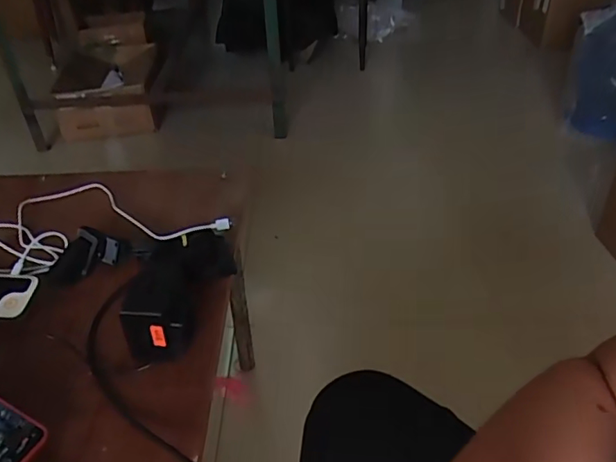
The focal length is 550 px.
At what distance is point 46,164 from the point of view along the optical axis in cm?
189.7

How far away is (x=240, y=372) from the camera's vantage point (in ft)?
3.704

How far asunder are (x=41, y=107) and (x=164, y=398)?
145.8cm

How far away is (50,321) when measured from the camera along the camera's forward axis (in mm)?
596

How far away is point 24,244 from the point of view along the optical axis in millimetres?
721

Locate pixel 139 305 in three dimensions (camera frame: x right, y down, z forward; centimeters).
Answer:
(-16.5, 7.3, 53.4)

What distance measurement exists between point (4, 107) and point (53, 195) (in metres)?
1.105

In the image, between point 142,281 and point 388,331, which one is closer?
point 142,281

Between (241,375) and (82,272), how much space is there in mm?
553

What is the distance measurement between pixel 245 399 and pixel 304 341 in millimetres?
234

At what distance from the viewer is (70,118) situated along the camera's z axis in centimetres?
173.6

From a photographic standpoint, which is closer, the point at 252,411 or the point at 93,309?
the point at 93,309

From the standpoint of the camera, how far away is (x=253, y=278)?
1.200 m

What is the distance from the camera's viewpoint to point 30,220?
74.3 centimetres

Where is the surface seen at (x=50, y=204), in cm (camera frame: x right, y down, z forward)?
(-36.4, -3.8, 76.5)

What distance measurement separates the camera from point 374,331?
1.341 m

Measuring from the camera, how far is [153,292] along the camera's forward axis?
0.559 m

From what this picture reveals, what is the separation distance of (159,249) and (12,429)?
26.4 centimetres

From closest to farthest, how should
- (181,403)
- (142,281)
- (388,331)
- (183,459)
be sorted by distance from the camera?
(183,459) → (181,403) → (142,281) → (388,331)

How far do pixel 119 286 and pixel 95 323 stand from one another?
0.053 m

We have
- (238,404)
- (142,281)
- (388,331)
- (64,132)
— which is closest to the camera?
(142,281)

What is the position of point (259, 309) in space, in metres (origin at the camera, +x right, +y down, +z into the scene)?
(-0.110, 0.177, 1.235)

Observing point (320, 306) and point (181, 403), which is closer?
point (181, 403)
